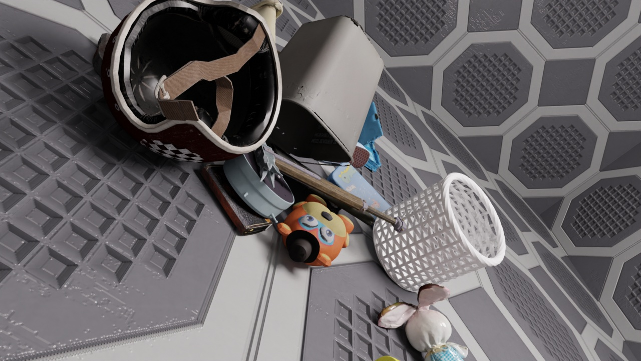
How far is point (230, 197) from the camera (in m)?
0.699
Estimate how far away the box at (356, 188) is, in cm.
103.2
